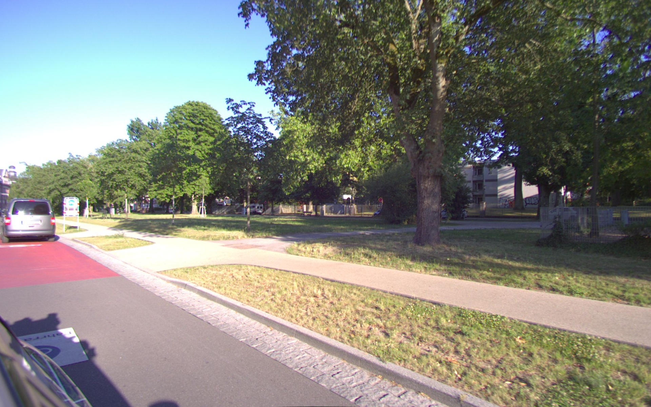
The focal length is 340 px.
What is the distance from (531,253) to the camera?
7.80 m

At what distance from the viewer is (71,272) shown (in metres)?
7.87

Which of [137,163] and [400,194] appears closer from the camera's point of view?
[400,194]

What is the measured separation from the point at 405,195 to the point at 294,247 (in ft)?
40.7

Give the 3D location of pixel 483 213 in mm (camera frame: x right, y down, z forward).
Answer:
(21450, 1468, 44581)

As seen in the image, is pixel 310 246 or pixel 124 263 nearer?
pixel 124 263

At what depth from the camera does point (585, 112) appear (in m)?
13.0

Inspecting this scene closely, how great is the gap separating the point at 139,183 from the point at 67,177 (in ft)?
101

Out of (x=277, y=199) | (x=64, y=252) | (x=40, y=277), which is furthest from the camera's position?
(x=277, y=199)

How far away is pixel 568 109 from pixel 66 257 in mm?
14268

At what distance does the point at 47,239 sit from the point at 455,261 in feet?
53.5

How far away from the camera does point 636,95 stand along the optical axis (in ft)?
24.1

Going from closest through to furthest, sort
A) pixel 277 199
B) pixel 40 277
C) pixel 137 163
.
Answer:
pixel 40 277 < pixel 137 163 < pixel 277 199

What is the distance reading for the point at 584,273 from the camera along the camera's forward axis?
19.0 feet

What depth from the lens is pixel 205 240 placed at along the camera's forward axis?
1477cm

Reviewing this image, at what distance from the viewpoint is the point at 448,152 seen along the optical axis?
927cm

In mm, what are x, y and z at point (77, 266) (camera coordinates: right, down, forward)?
(-6252, 1595, 8705)

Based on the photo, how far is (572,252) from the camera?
26.5 feet

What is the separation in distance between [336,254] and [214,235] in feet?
29.0

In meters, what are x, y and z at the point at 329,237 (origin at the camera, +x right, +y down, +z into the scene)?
(0.35, 1.41, 14.11)

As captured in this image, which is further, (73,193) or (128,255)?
(73,193)

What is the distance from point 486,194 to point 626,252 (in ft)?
208

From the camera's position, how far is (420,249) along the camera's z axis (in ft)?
27.9
